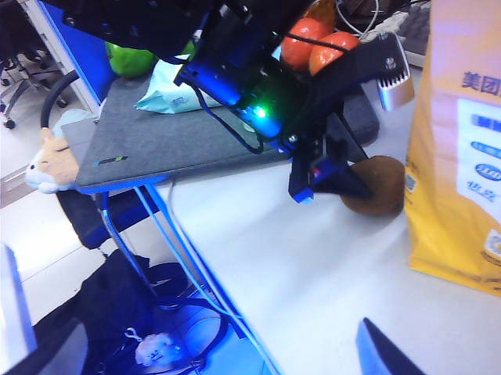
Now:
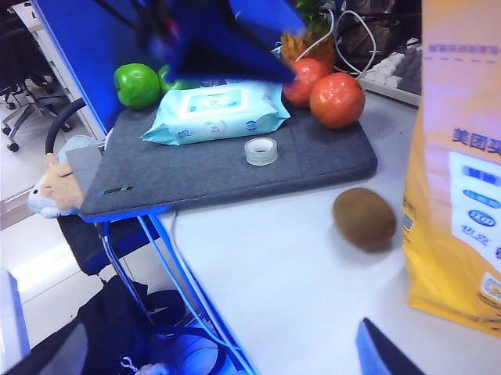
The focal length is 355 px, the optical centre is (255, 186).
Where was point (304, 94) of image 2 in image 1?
[303, 56]
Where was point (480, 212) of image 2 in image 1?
[488, 166]
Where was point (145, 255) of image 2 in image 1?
[146, 230]
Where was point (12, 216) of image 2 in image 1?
[13, 193]
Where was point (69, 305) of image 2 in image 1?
[72, 280]
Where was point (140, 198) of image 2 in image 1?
[135, 167]
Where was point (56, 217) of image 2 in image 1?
[55, 192]
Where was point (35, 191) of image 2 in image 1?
[32, 167]
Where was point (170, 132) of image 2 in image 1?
[164, 100]
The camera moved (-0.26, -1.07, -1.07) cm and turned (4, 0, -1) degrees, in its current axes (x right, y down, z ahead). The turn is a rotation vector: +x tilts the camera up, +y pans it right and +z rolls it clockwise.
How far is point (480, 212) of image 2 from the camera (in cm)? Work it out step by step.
Same point in image 1: (488, 166)
Lens distortion: small
Corrected for the turn = (488, 166) rotated by (-4, 0, 1) degrees = (488, 195)
Parallax in y = 195 - 212 = -17 px
Pixels from centre = 195 - 186 = 9 px
Depth = (focal length · move down - pixels from centre · move ahead) / parallax = (355 · (-1.07) - 9 · (-1.07)) / (-17) = (-379.85 - (-9.63)) / (-17) = -370.22 / (-17) = 21.8 cm
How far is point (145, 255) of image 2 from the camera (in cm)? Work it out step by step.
Same point in image 1: (146, 230)
Lens distortion: small
Corrected for the turn = (146, 230) rotated by (-4, 0, 1) degrees = (144, 253)
Parallax in y = 253 - 255 = -2 px, too small to triangulate
Depth by eye ≈ 157.0 cm
